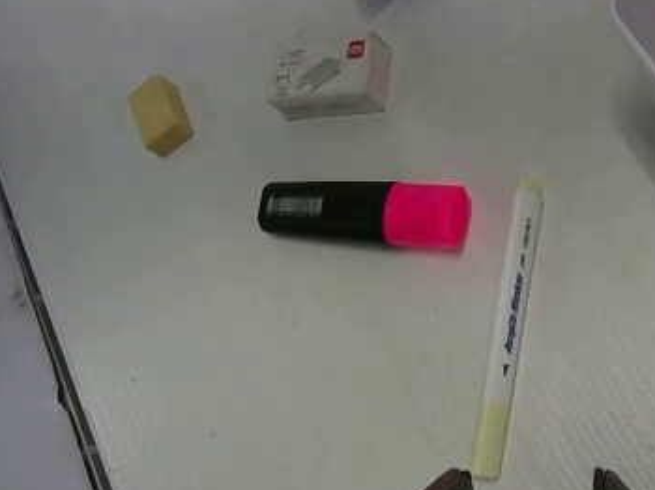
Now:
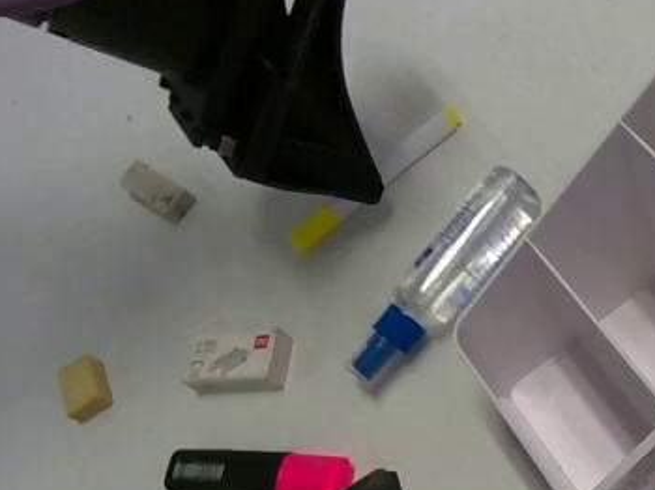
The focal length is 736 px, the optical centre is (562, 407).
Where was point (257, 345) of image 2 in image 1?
[351, 53]
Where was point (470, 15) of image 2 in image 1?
out of view
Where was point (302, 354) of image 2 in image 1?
[402, 66]
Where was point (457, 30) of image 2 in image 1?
out of view
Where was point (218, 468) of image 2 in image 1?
[316, 202]
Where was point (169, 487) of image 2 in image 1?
[263, 225]
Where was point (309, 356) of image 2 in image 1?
[411, 68]
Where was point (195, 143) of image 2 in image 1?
out of view
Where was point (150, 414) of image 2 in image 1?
[235, 144]
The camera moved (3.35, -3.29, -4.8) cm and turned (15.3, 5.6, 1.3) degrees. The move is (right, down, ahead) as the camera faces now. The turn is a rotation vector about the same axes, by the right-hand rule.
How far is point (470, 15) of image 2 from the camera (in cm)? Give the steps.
In image 1: out of view, so can't triangulate
Depth ≈ 45.9 cm
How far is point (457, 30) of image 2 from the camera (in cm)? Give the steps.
In image 1: out of view, so can't triangulate
Depth ≈ 45.7 cm
